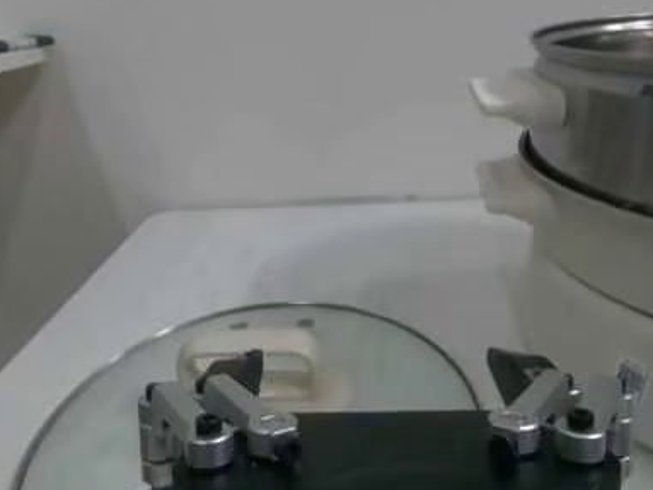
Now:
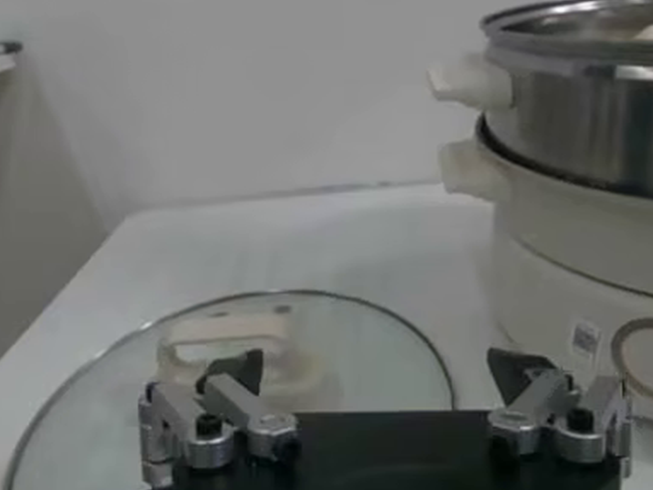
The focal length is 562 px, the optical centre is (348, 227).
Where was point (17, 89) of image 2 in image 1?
[47, 83]
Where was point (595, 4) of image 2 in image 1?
[652, 23]
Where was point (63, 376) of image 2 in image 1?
[77, 379]
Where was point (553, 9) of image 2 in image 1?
[609, 26]
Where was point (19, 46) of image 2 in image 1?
[51, 40]
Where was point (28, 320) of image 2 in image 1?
[43, 315]
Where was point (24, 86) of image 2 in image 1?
[54, 80]
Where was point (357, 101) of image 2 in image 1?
[388, 111]
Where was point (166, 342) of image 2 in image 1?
[186, 354]
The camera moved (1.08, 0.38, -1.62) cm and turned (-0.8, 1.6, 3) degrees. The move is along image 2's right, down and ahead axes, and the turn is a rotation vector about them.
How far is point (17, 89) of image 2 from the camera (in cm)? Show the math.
Match in image 1: (47, 83)
Lens distortion: small
With the camera's turn undone = (47, 83) rotated by (0.8, -1.6, -3) degrees = (18, 89)
Parallax in x = 18 - 17 = 1 px, too small to triangulate
Depth by eye ≈ 66.6 cm
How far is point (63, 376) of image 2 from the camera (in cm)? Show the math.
Match in image 1: (77, 379)
Lens distortion: small
With the camera's turn undone = (77, 379) rotated by (0.8, -1.6, -3) degrees = (67, 387)
Parallax in y = 387 - 376 = 11 px
Pixels from centre = 387 - 227 = 160 px
Depth = (focal length · move down - pixels from centre · move ahead) / parallax = (562 · 0.38 - 160 · (-1.62)) / 11 = (213.56 - (-259.2)) / 11 = 472.76 / 11 = 43.0 cm
